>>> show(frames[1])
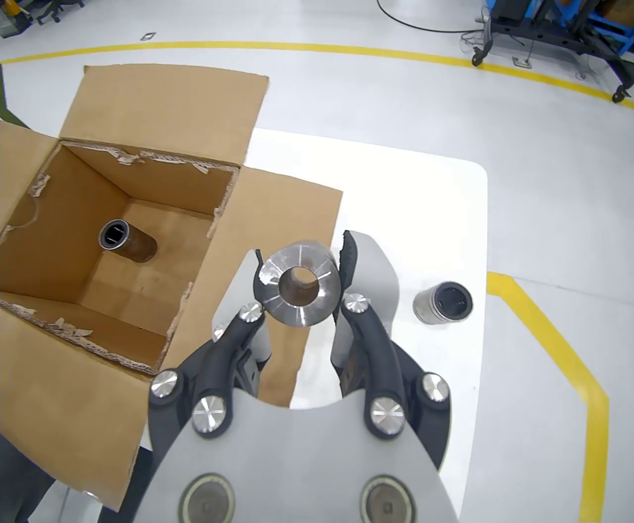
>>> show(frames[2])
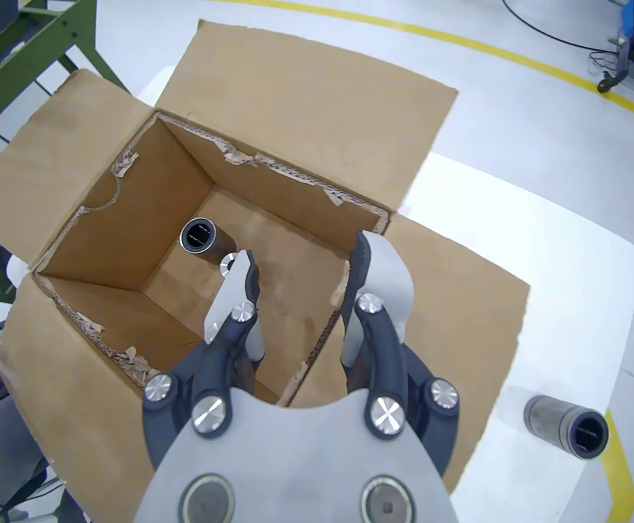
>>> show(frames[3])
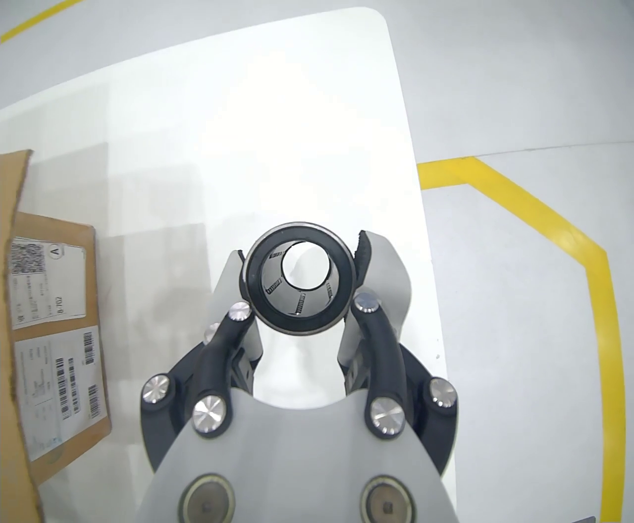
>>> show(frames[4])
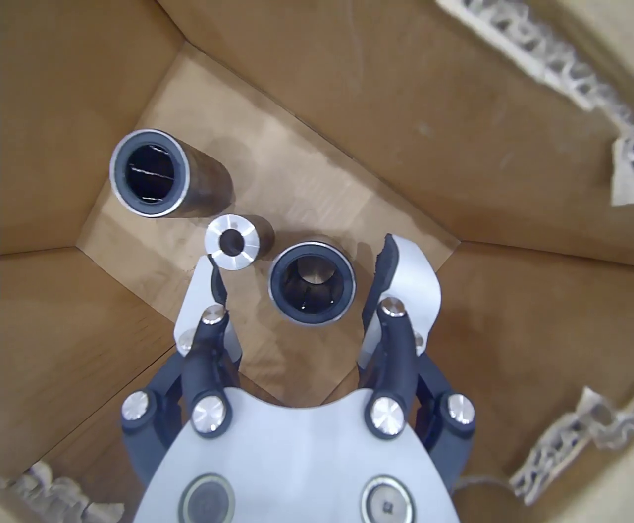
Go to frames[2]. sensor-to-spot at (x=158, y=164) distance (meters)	0.300
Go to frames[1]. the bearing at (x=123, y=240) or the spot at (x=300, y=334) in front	spot at (x=300, y=334)
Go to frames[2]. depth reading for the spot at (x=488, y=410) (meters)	0.147
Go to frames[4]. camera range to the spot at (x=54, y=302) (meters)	0.162
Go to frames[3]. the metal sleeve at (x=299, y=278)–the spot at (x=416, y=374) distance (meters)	0.163
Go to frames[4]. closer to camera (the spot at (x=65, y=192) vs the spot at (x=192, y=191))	spot at (x=192, y=191)
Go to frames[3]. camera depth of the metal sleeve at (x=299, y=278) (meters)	0.232
